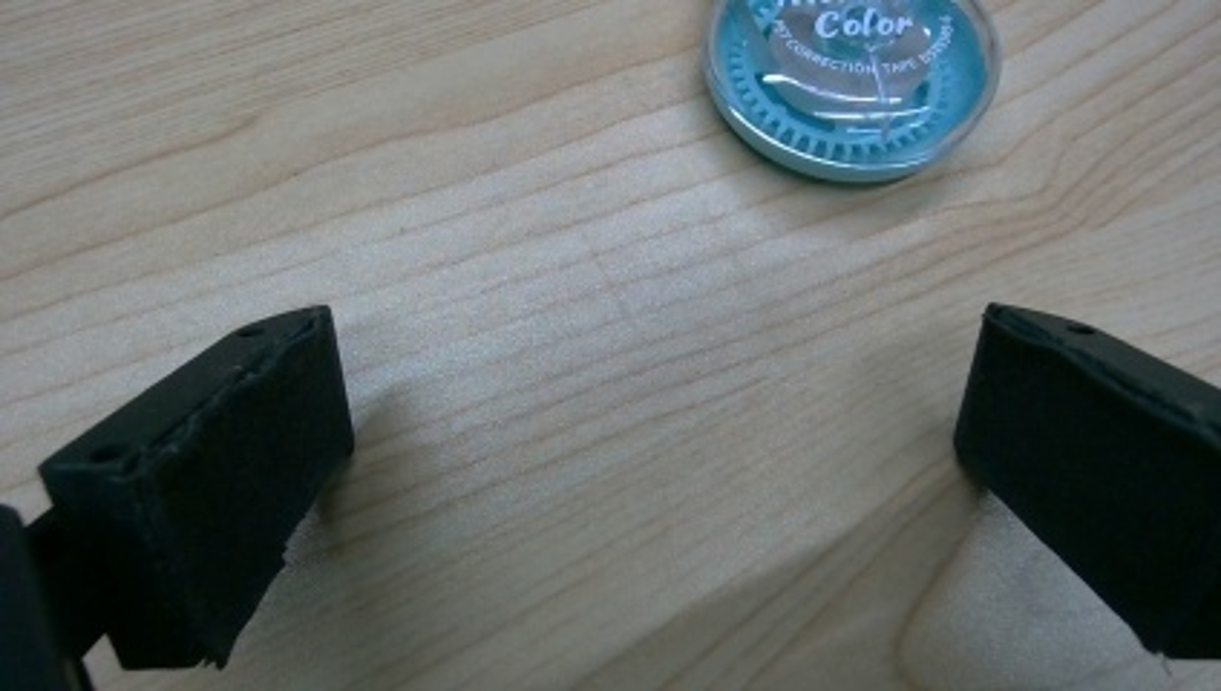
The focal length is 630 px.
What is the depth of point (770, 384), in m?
0.099
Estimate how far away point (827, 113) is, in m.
0.108
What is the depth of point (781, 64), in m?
0.110
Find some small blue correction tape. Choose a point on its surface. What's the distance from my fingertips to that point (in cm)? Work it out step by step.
Where the fingertips would meet: pixel (638, 318), depth ≈ 10.8 cm
Small blue correction tape: pixel (850, 79), depth ≈ 10.6 cm
Ahead = object depth - fingertip depth = 10.6 - 10.8 = -0.2 cm
Right of the fingertips ≈ 3.6 cm
Down from the fingertips ≈ -4.1 cm
Distance = sqrt(ahead^2 + right^2 + down^2) = sqrt((-0.2)^2 + 3.6^2 + (-4.1)^2) = 5.5 cm
